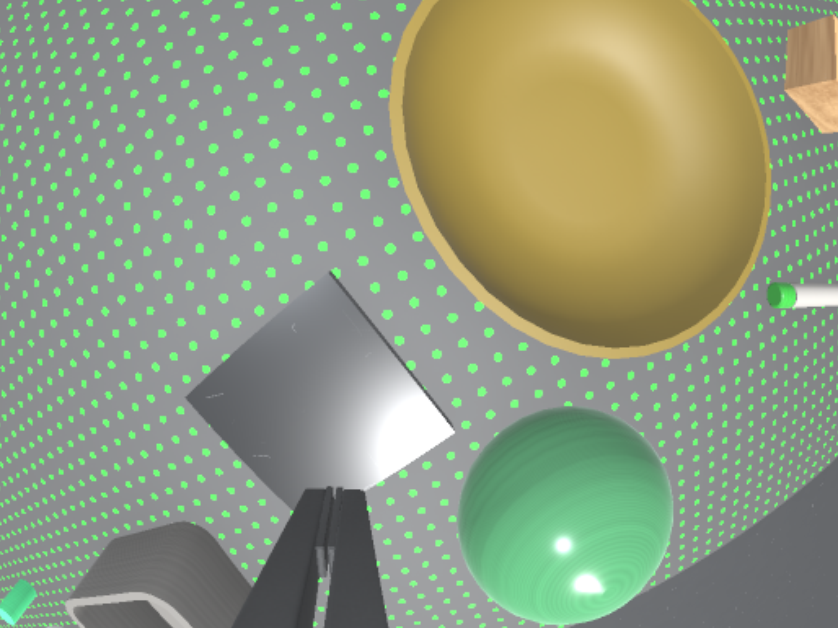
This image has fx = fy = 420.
Q: Estimate how much forward motion is left before the fingertips come level with the bowl at pixel 582,159.
A: 38 millimetres.
Q: Am I to the right of the cap at pixel 17,601, meaning I should slide left? Return a boolean.
A: True
Q: how far from the ball at pixel 564,516 are the gripper tips right now
A: 55 millimetres.
Q: Which horizontal and vertical shift centers the end effector on the pen at pixel 815,294?
A: Right by 200 millimetres, up by 59 millimetres.
Q: Tool tip moves 70 millimetres along its heading. Still short of the tile at pixel 320,398 afterwards? Return a boolean.
A: False
